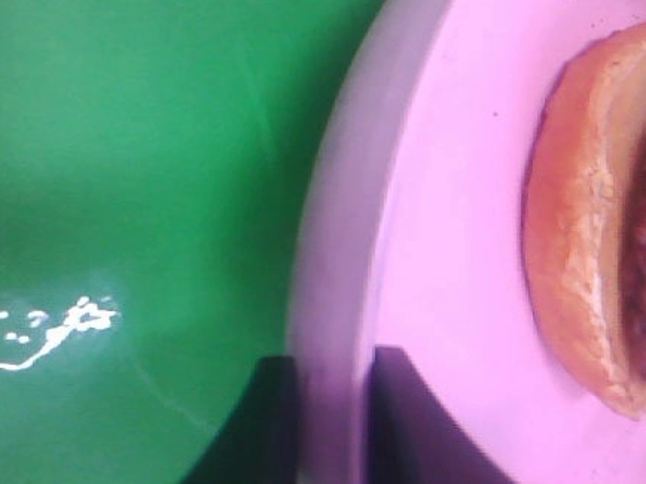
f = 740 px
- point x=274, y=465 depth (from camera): 8.5cm
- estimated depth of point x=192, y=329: 18.3cm
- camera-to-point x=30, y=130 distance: 15.3cm
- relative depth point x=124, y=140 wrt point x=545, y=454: -6.1cm
